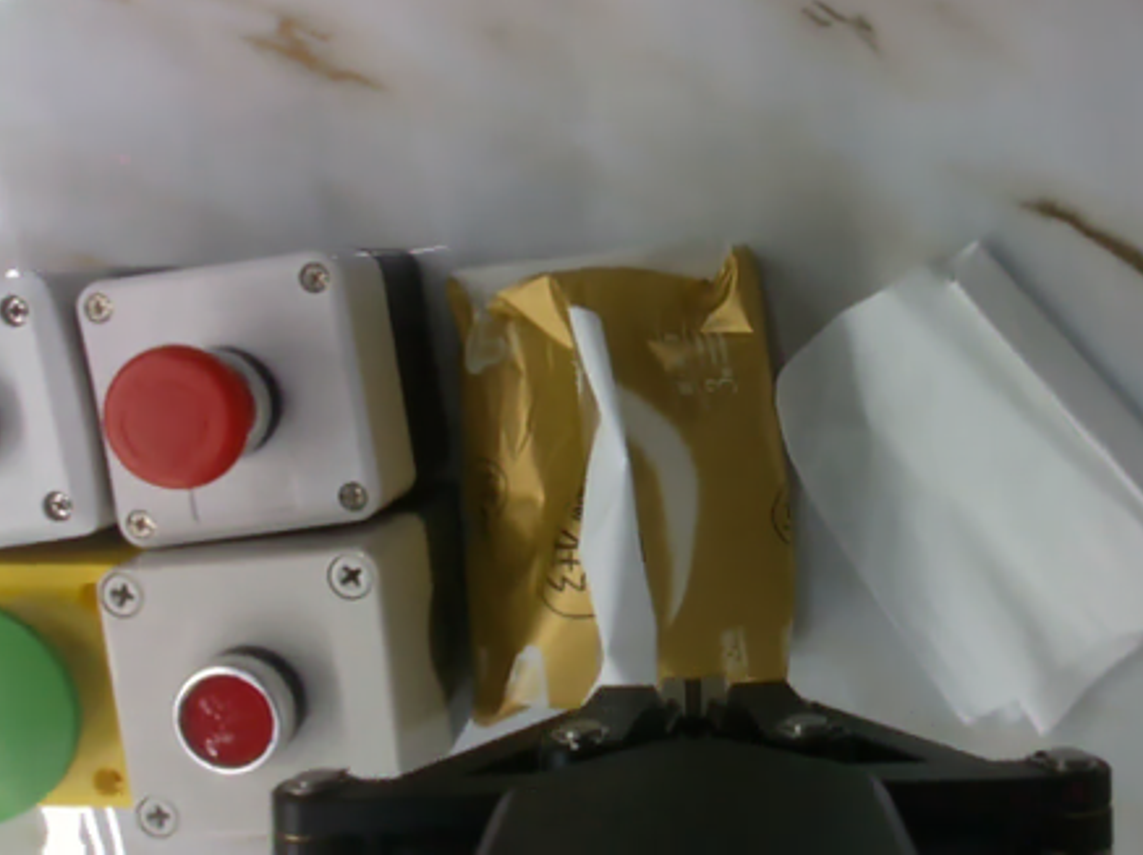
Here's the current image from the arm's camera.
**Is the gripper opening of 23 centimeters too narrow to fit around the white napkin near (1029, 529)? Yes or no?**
No.

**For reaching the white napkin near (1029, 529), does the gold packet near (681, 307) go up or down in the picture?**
Down.

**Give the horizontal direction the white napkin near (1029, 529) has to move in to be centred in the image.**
Left.

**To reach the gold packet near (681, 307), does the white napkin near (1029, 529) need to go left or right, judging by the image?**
Left.

